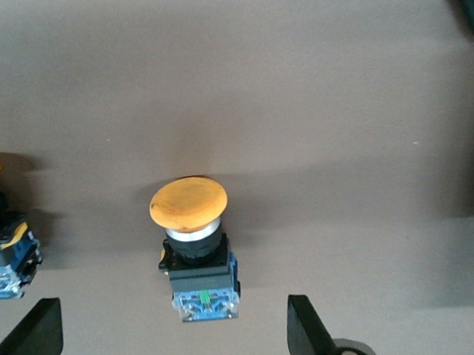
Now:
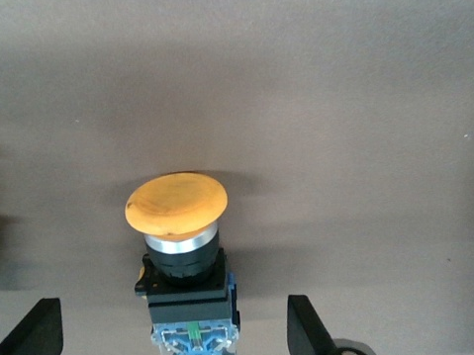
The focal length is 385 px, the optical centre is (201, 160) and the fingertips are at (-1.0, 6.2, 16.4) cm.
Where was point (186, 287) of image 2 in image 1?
[198, 265]
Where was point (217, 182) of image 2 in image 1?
[219, 185]
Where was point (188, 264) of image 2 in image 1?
[198, 248]
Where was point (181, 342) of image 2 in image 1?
[195, 306]
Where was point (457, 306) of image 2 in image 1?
[415, 272]
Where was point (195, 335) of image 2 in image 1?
[205, 300]
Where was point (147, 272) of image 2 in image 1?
[168, 254]
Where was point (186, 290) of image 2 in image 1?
[197, 267]
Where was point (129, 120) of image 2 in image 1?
[148, 138]
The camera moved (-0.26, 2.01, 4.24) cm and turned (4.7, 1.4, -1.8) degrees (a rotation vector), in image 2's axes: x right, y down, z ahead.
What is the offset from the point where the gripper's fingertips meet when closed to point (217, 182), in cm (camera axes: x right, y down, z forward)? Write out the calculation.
Same point in image 1: (219, 185)
Lens distortion: small
Corrected for the turn = (219, 185) rotated by (-4.7, -1.4, 1.8) degrees = (208, 217)
Parallax in y = 217 − 182 = 35 px
Pixels from centre = 217 − 160 = 57 px
Depth = (focal length × move down − pixels from centre × move ahead) ÷ parallax = (385 × 2.01 − 57 × 4.24) ÷ 35 = (773.85 − 241.68) ÷ 35 = 532.17 ÷ 35 = 15.2 cm
Right of the camera = (x − centre x) × depth ÷ focal length = (217 − 201) × 15.2 ÷ 385 = 0.6 cm
Down from the camera = (y − centre y) × depth ÷ focal length = (182 − 160) × 15.2 ÷ 385 = 0.9 cm
From the fingertips = (right, down, depth) − fingertips = (0.6, 0.9, 15.2) − (-1.0, 6.2, 16.4) = (1.6, -5.3, -1.2) cm
Between the fingers? no
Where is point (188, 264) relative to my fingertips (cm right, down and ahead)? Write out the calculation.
Same point in image 1: (198, 248)
Lens distortion: small
Corrected for the turn = (198, 248) rotated by (-4.7, -1.4, 1.8) degrees = (185, 282)
Parallax in y = 282 − 264 = 18 px
Pixels from centre = 282 − 160 = 122 px
Depth = (focal length × move down − pixels from centre × move ahead) ÷ parallax = (385 × 2.01 − 122 × 4.24) ÷ 18 = (773.85 − 517.28) ÷ 18 = 256.57 ÷ 18 = 14.3 cm
Right of the camera = (x − centre x) × depth ÷ focal length = (188 − 201) × 14.3 ÷ 385 = -0.5 cm
Down from the camera = (y − centre y) × depth ÷ focal length = (264 − 160) × 14.3 ÷ 385 = 3.9 cm
From the fingertips = (right, down, depth) − fingertips = (-0.5, 3.9, 14.3) − (-1.0, 6.2, 16.4) = (0.5, -2.3, -2.1) cm
Between the fingers? no
